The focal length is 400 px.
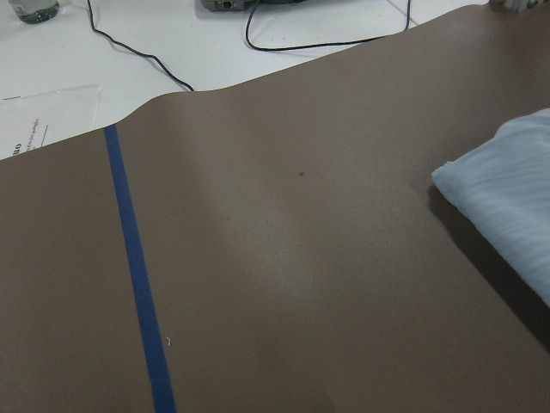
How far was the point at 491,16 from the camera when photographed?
36.5 centimetres

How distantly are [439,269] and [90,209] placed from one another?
0.751 feet

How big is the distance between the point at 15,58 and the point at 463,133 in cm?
64.0

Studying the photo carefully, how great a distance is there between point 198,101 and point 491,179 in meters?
0.227

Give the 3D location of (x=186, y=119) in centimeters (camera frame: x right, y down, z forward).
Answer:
(-7.1, -7.2, 32.0)

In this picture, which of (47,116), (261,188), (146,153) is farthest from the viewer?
(47,116)

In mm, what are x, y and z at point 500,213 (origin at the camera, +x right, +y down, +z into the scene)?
(137, 3, 243)

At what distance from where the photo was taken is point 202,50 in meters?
0.567

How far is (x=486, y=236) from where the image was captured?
0.235 m

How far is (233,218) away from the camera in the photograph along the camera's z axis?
26.1 centimetres

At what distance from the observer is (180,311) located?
0.743 ft

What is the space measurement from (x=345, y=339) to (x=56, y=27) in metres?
0.693

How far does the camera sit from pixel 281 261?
0.784 ft

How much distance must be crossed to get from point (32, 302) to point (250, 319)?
0.133 m

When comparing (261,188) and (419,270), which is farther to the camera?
(261,188)

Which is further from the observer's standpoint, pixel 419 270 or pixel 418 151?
pixel 418 151

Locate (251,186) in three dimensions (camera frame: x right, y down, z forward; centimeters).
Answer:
(-1.7, -1.6, 27.5)

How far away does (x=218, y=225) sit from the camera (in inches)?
10.17

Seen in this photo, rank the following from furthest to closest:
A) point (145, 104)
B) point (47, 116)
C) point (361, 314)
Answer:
point (47, 116) > point (145, 104) > point (361, 314)

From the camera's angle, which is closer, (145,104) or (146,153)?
(146,153)

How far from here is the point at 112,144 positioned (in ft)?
1.027

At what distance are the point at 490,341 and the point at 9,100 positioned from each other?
2.014 feet

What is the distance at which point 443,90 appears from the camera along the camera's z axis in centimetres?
31.4
